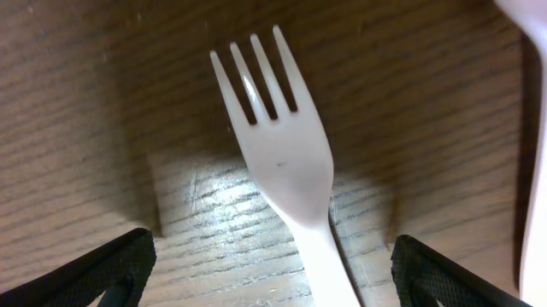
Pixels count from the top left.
Prompt: What move do the gripper fingers need, in their own frame, to reach the fork located at [284, 143]? No need to be exact.
Response: Right 4 mm; up 38 mm; forward 8 mm.

